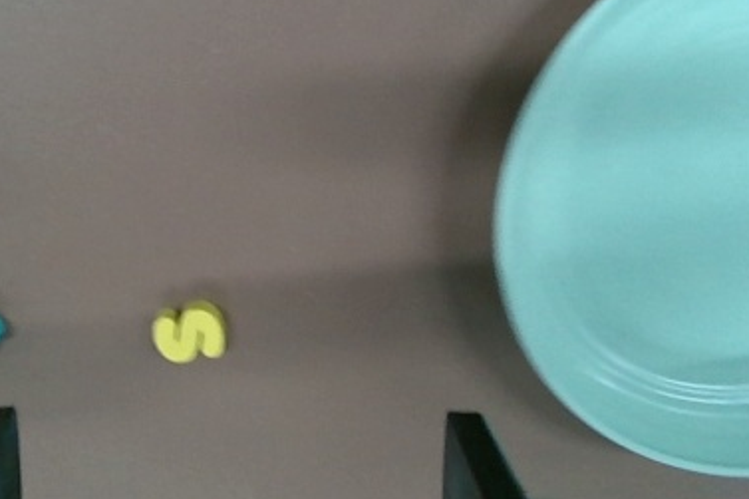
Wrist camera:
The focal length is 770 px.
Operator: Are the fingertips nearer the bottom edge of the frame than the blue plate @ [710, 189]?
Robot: yes
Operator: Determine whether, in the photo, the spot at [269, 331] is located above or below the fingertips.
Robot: above
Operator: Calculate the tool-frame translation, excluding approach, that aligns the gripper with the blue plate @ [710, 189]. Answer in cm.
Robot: 15.8 cm right and 3.5 cm up
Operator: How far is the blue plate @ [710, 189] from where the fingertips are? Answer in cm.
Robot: 19.3 cm
